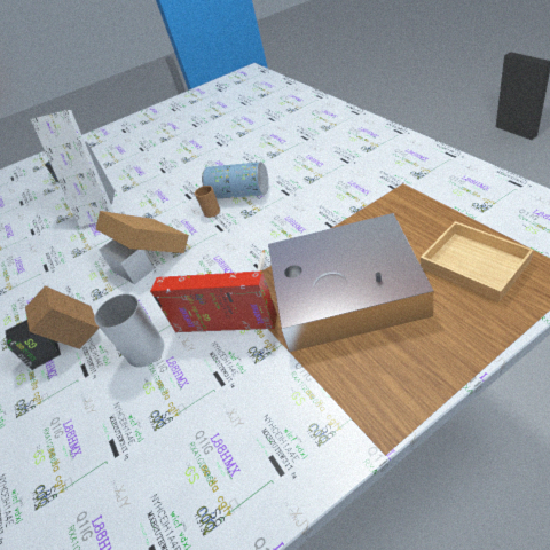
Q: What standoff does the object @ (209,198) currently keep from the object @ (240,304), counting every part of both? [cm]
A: about 26 centimetres
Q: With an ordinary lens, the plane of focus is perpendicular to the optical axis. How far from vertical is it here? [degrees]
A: about 43 degrees
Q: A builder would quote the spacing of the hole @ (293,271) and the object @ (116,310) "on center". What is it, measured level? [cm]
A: about 25 centimetres
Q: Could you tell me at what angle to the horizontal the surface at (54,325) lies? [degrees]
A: about 90 degrees
